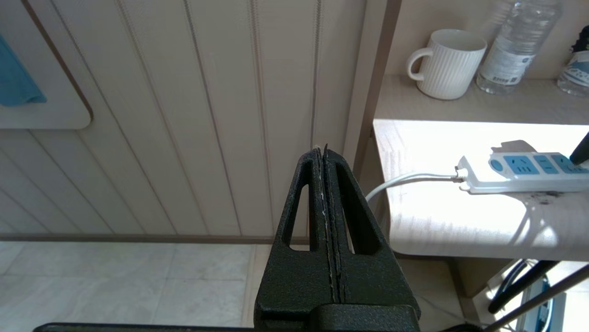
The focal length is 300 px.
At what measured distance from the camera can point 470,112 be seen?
0.51m

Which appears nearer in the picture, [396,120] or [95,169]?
[396,120]

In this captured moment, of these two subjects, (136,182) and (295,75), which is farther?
(136,182)

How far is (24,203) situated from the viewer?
37.93 inches

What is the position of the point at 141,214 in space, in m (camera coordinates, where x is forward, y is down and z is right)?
(1.003, 0.147, -0.518)

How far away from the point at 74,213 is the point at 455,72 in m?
1.17

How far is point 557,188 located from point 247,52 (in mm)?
551

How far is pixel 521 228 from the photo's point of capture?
0.37 m

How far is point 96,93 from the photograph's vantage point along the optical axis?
2.190ft

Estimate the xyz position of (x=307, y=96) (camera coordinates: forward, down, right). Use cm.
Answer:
(67.3, -16.6, 2.6)

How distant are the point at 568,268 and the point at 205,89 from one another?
1312 mm

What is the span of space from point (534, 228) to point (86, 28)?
0.80m

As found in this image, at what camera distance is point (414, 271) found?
1051 millimetres

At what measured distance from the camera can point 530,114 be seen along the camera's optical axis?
1.678ft

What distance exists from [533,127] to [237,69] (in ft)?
1.80

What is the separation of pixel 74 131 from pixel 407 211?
2.620ft

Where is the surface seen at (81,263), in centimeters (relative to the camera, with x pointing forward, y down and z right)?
(106.0, 32.9, -76.0)

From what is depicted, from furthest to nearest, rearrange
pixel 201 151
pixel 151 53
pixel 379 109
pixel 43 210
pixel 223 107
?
pixel 43 210
pixel 201 151
pixel 223 107
pixel 151 53
pixel 379 109

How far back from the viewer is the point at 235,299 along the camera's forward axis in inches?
38.51

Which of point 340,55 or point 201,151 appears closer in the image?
point 340,55

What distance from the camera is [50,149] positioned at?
789 millimetres

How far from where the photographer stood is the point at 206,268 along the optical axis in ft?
3.43

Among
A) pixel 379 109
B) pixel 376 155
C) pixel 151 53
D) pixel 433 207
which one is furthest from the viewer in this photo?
pixel 151 53
